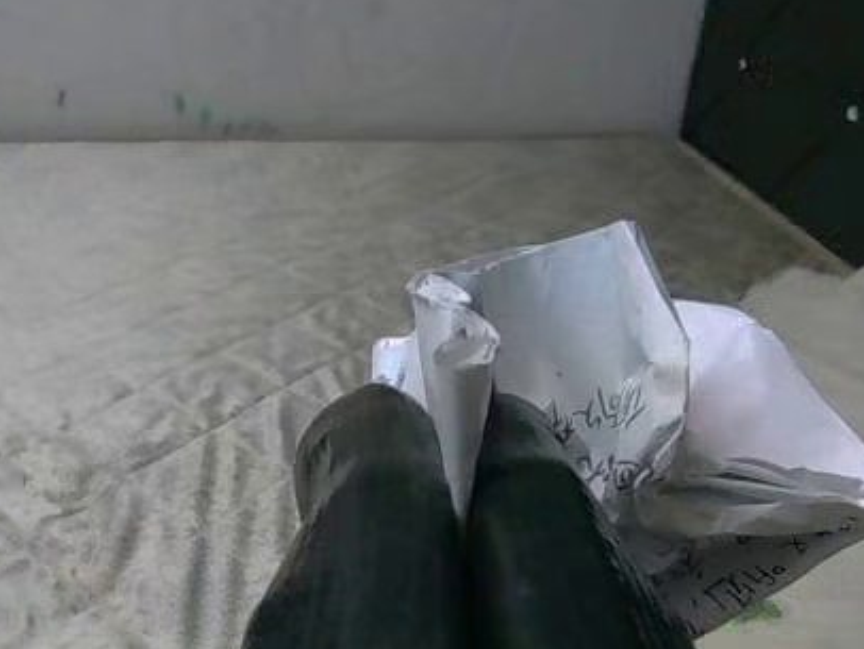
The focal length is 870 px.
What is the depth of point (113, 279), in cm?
96.3
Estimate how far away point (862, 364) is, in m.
0.604
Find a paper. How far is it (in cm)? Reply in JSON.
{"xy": [730, 479], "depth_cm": 10.3}
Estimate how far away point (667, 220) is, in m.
1.139
